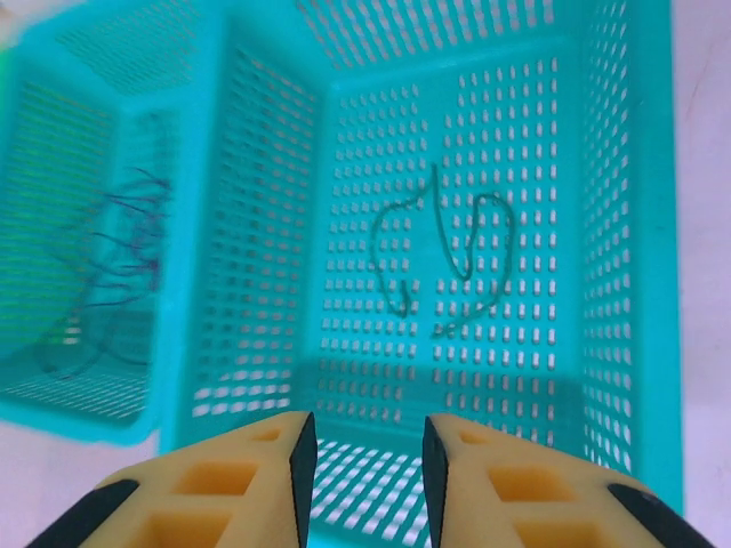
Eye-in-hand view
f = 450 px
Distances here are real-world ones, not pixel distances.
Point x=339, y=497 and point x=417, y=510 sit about 45 mm from each other.
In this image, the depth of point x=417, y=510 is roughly 229 mm.
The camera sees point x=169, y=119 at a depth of 463 mm.
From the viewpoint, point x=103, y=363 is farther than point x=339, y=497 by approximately 178 mm.
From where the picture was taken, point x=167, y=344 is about 278 mm away.
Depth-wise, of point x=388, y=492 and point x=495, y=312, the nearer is point x=388, y=492.
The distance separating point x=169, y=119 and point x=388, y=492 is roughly 415 mm.
